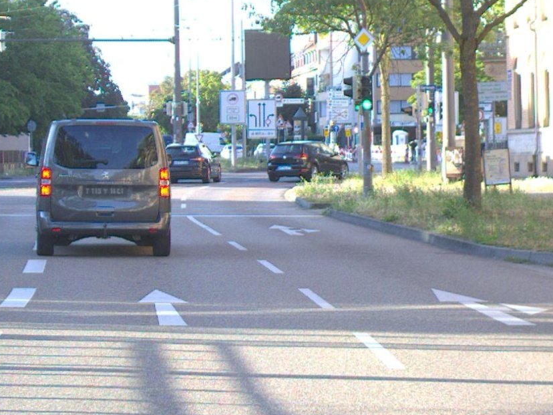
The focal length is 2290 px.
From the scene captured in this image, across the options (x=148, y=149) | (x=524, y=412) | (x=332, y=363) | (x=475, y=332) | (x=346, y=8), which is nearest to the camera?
(x=524, y=412)

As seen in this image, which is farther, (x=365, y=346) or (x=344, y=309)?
(x=344, y=309)

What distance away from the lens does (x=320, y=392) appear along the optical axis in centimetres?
1466

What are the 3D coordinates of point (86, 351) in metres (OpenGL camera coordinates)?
(-1.44, -1.08, -17.32)

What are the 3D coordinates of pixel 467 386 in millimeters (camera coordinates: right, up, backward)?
(1251, -1164, -15012)

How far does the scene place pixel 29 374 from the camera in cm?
1546

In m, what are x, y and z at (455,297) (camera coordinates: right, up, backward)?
(1.85, -0.93, -23.76)

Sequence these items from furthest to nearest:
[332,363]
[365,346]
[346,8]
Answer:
[346,8], [365,346], [332,363]

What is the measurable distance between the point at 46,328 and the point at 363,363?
156 inches

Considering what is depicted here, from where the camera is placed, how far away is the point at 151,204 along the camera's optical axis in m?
30.5

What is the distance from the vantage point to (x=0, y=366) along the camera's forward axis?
1608 cm

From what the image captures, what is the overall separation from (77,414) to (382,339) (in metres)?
5.86

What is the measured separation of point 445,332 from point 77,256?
1298cm

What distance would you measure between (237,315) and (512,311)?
2.70 m

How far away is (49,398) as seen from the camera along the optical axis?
14050 millimetres

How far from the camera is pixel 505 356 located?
1719 cm

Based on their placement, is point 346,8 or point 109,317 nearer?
point 109,317

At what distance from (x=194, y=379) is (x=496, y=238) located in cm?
1864

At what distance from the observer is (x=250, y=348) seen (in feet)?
58.0

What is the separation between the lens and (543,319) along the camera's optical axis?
68.7 ft

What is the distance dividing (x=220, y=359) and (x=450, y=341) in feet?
8.22

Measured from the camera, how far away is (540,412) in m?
13.5

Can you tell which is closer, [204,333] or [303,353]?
[303,353]
